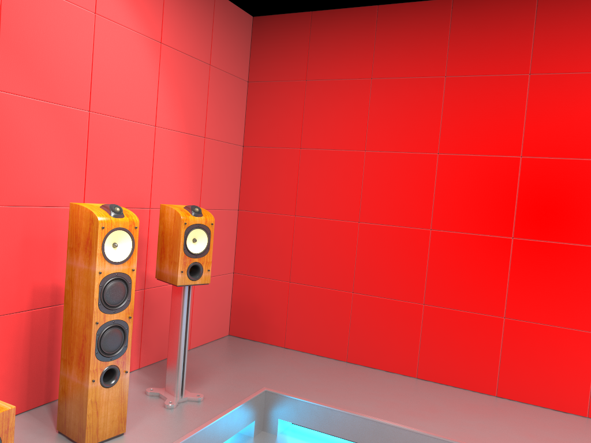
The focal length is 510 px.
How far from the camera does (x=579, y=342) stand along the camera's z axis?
9.83 feet

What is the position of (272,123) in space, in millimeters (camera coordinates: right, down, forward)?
(-177, -747, 3884)

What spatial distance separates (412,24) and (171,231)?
2108 mm

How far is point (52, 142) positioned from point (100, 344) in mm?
1011

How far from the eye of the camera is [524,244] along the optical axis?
3.12 metres

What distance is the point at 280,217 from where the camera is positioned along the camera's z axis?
12.7ft

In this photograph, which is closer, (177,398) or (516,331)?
(177,398)

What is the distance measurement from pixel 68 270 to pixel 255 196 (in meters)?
1.88

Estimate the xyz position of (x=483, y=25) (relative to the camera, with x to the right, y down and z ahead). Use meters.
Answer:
(1.18, -1.23, 3.21)

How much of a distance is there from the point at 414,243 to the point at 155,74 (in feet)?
6.42

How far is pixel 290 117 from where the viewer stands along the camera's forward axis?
150 inches

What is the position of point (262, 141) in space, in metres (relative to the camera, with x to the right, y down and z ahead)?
(-0.25, -0.62, 3.92)

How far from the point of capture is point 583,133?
2.98 metres

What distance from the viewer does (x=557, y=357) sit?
3.05 meters

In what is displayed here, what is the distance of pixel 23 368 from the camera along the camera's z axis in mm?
2453

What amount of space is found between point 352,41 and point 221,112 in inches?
41.4

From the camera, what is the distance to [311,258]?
3752mm

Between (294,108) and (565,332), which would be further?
(294,108)

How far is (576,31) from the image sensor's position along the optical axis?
9.80ft

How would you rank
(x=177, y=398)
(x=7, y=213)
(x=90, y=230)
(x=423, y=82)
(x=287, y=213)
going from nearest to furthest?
(x=90, y=230)
(x=7, y=213)
(x=177, y=398)
(x=423, y=82)
(x=287, y=213)

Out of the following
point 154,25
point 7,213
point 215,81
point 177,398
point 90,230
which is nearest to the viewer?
point 90,230

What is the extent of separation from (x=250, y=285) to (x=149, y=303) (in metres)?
0.96
